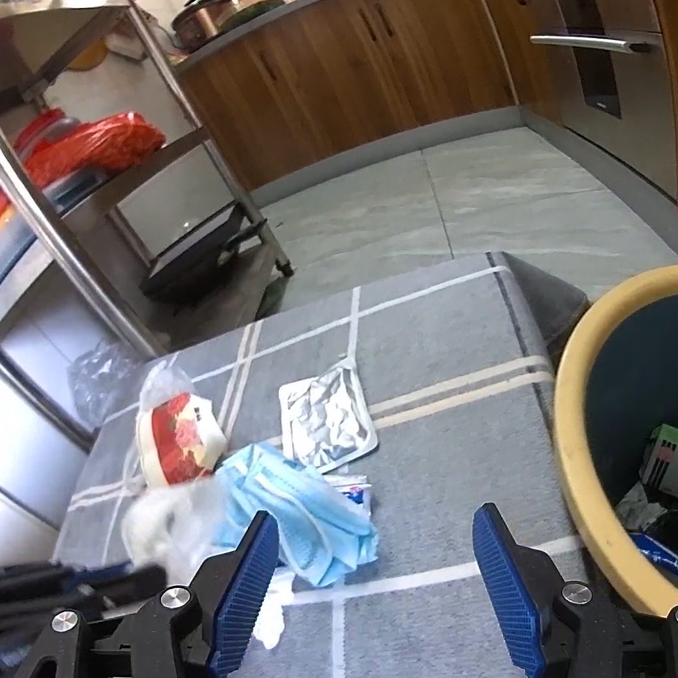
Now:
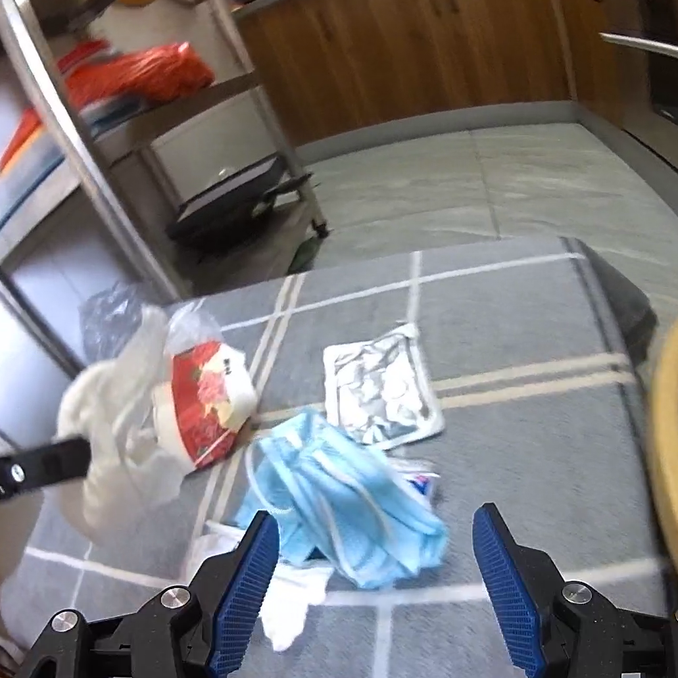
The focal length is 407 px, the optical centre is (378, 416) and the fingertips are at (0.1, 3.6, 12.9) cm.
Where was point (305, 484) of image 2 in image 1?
[254, 502]
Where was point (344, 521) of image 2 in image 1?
[291, 530]
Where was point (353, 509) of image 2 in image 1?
[294, 520]
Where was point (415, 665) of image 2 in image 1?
[365, 648]
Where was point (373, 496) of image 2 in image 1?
[308, 508]
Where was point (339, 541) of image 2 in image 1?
[287, 547]
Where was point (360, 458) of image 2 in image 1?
[296, 477]
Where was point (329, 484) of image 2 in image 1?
[271, 501]
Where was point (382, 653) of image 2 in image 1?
[338, 640]
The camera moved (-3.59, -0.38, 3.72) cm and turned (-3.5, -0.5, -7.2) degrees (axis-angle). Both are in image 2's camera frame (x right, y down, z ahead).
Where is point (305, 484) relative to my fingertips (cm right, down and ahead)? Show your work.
Same point in image 1: (254, 502)
Lens distortion: too large to triangulate
Depth ~ 15.7 cm
Right of the camera = (x - centre x) * depth / focal length = (305 - 378) * 15.7 / 407 = -2.8 cm
Down from the camera = (y - centre y) * depth / focal length = (484 - 416) * 15.7 / 407 = 2.6 cm
Offset = (right, down, depth) - fingertips = (-2.8, 2.6, 15.7) - (0.1, 3.6, 12.9) = (-2.9, -1.0, 2.8) cm
Would closing now pinch that exact spot? no
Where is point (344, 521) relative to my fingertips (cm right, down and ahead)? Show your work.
Same point in image 1: (291, 530)
Lens distortion: too large to triangulate
Depth ~ 16.3 cm
Right of the camera ~ -1.4 cm
Down from the camera ~ 4.4 cm
Offset = (right, down, depth) - fingertips = (-1.4, 4.4, 16.3) - (0.1, 3.6, 12.9) = (-1.5, 0.8, 3.4) cm
Would closing now pinch that exact spot? no
